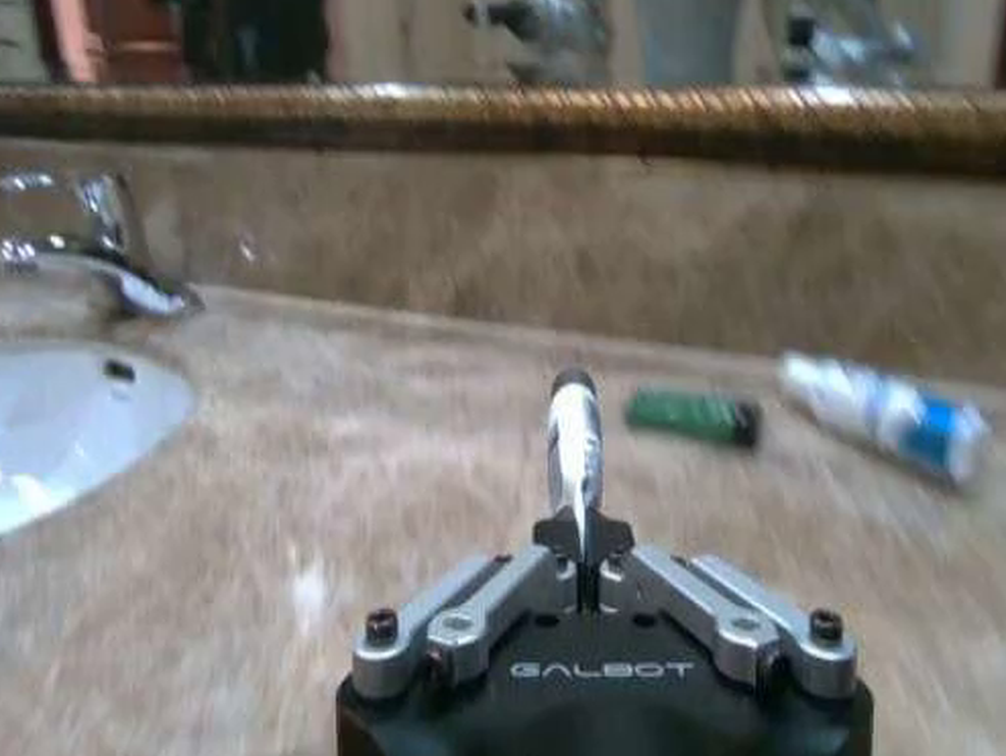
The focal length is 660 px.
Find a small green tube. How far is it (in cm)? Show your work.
Pixel: (695, 416)
Opposite edges: (628, 405), (759, 427)
Apparent span = √((759 − 628)² + (427 − 405)²) = 133 px
Physical span ≈ 9.6 cm
Distance from the camera = focal length × physical span ÷ apparent span = 660 × 9.6 ÷ 133 = 47.6 cm
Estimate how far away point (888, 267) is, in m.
0.522
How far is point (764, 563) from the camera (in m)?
0.375
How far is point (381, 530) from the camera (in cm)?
40.7
